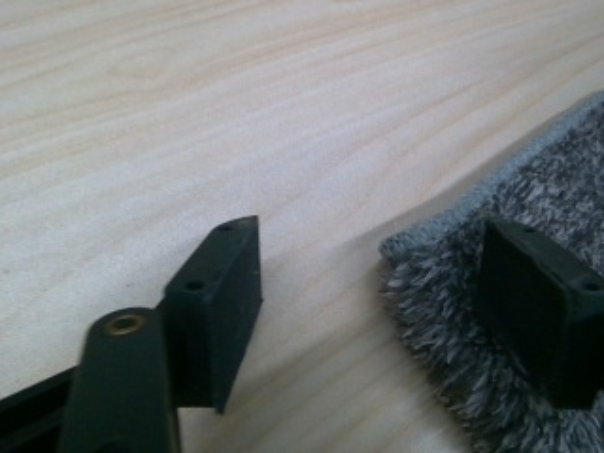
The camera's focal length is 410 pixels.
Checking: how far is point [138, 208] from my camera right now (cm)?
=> 11.8 centimeters
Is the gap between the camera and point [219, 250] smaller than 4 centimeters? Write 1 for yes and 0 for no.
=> 0
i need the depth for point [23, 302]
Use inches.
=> 4.2 inches
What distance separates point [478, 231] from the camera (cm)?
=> 10.4 centimeters
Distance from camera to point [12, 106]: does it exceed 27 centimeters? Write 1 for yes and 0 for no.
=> 0
